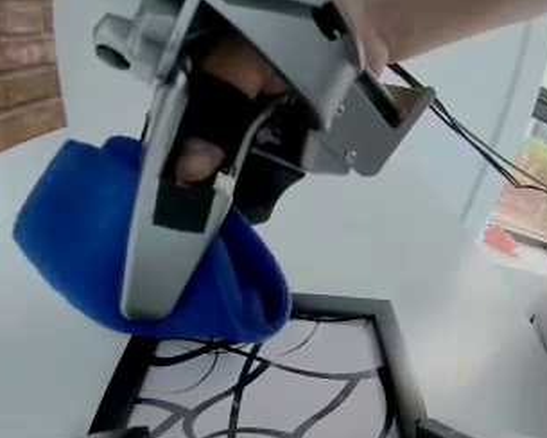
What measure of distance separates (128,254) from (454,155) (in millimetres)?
792

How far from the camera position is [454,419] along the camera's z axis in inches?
3.69

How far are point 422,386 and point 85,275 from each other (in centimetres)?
18.6

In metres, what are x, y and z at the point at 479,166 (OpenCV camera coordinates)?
(0.555, -0.177, 0.654)

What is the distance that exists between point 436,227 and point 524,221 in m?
1.242

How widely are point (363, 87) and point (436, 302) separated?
15.1 cm

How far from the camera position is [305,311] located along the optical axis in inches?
6.20

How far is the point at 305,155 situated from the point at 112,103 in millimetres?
355

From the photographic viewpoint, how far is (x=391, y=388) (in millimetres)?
110

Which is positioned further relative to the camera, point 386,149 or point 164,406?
point 386,149

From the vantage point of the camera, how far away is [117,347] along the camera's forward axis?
13.3 cm

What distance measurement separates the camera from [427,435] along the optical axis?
58mm

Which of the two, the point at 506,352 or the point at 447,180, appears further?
the point at 447,180

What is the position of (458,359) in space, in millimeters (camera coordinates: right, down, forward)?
(113, 79, 127)

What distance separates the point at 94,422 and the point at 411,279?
0.740ft

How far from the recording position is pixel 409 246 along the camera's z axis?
0.783ft

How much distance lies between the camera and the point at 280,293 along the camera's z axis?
0.124 meters

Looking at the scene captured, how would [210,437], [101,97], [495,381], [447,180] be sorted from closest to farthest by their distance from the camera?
[210,437]
[495,381]
[101,97]
[447,180]

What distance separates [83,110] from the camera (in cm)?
36.9

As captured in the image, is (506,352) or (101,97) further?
(101,97)

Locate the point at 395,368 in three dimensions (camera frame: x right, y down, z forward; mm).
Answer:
(66, 77, 120)

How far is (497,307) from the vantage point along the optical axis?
0.168 metres

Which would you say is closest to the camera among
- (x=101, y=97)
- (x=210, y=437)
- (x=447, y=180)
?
(x=210, y=437)
